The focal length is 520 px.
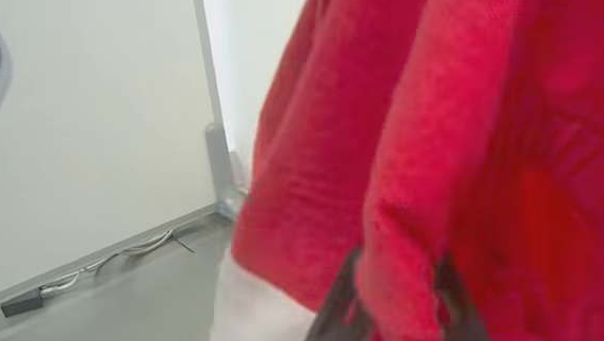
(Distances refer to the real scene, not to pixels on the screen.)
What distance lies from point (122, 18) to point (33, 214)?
340 millimetres

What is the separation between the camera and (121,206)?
3.235ft

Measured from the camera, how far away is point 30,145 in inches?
34.65

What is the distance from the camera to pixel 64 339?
0.89 meters

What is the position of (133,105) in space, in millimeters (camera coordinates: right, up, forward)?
(-272, 103, 954)

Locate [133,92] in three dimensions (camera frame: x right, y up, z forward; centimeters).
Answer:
(-26.9, 12.3, 94.9)

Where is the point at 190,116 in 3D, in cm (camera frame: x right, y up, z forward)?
(-19.4, 9.2, 101.5)

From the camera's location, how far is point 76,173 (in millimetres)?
928

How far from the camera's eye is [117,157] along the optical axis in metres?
0.96

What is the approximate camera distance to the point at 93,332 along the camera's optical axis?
898 mm

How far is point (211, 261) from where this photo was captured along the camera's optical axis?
1.05 m

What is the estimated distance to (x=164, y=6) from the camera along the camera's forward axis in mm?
942

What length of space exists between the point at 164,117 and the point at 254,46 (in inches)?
7.89

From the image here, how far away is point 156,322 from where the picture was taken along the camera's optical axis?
897mm

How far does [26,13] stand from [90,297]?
468 mm
